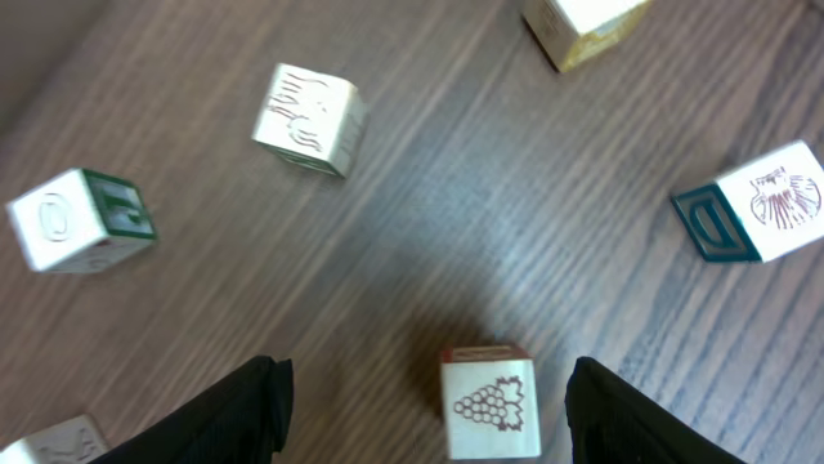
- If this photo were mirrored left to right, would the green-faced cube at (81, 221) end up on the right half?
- yes
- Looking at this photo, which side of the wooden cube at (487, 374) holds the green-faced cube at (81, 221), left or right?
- left
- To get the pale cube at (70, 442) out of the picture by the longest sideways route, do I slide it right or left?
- right
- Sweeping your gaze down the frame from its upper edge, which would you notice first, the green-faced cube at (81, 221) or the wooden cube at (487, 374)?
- the green-faced cube
